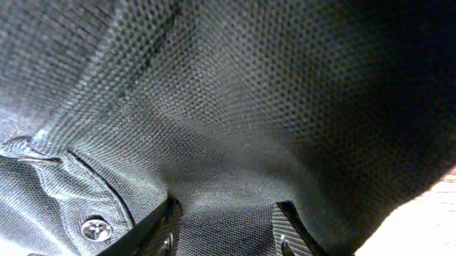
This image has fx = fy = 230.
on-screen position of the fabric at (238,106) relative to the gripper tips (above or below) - above
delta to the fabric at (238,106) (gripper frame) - 0.4 cm to the right, then 4.9 cm up, then 0.9 cm back
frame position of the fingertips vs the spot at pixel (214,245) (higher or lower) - higher
